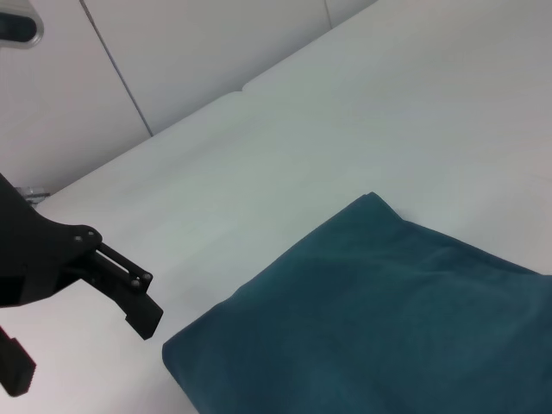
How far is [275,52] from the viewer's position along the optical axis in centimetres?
88.0

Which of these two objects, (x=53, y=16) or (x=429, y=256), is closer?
(x=429, y=256)

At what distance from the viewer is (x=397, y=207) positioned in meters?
0.475

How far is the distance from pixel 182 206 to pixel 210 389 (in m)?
0.267

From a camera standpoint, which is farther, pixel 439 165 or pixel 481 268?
pixel 439 165

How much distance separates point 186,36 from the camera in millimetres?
794

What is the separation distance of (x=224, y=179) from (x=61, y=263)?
35.4cm

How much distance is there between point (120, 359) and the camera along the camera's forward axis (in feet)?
1.444

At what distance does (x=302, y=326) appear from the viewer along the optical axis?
40.3cm

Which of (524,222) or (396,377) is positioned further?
(524,222)

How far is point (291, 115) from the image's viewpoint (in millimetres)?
703

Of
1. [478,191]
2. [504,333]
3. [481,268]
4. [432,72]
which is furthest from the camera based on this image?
[432,72]

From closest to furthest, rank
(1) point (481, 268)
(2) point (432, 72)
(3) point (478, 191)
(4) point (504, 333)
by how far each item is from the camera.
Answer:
(4) point (504, 333) → (1) point (481, 268) → (3) point (478, 191) → (2) point (432, 72)

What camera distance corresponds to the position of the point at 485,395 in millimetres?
314

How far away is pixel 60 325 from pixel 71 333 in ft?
0.072

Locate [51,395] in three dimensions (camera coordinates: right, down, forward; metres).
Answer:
(-0.189, 0.153, 0.433)

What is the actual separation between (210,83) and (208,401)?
22.66 inches

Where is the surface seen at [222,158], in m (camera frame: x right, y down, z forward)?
(-0.076, -0.066, 0.671)

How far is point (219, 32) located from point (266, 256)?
471 mm

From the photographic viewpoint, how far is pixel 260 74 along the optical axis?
2.831 ft

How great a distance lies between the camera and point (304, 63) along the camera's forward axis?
0.836 meters

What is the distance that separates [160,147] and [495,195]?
1.582 feet

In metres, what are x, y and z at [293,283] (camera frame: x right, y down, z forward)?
(0.010, 0.063, 0.443)
